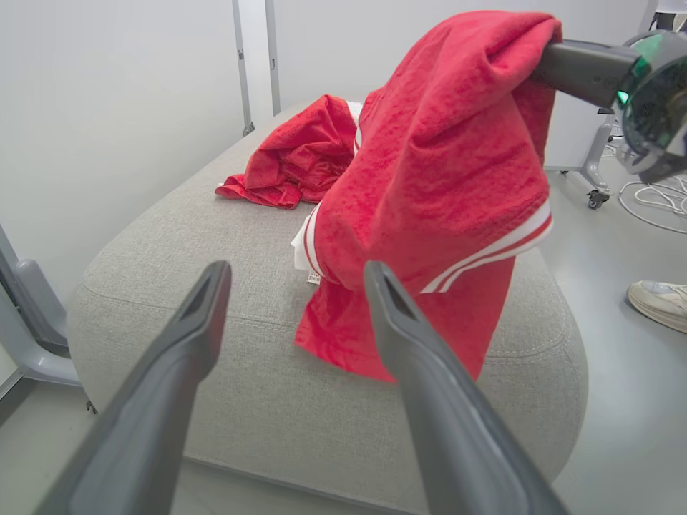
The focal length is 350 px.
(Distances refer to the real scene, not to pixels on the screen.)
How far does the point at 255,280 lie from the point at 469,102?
0.825 feet

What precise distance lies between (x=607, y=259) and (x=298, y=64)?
122.4 centimetres

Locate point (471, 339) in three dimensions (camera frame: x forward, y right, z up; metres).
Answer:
(0.240, 0.084, -0.054)

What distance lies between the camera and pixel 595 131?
1.305m

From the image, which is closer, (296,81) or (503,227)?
(503,227)

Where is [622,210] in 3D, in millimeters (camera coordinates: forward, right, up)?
(1228, 931, 158)

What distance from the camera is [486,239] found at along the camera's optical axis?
0.175 m

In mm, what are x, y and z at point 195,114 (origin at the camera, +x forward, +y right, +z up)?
(1038, -459, 450)

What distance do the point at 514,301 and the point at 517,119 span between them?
207 mm

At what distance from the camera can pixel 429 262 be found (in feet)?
0.612

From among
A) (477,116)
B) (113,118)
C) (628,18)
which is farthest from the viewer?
(628,18)

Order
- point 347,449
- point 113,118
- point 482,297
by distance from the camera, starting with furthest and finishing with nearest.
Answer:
point 113,118 > point 347,449 > point 482,297

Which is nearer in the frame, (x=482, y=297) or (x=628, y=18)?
(x=482, y=297)

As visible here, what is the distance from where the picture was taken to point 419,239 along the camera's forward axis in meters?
0.178

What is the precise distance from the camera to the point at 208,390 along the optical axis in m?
0.334

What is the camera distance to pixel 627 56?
160mm

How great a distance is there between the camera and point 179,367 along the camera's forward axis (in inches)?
2.77

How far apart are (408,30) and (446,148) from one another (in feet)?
4.243

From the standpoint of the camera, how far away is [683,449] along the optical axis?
0.561 m

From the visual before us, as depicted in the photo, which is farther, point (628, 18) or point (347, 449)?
point (628, 18)

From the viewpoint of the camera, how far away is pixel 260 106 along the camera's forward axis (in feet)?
4.764

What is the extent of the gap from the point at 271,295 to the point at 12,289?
536mm

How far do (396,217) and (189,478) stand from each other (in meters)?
0.548
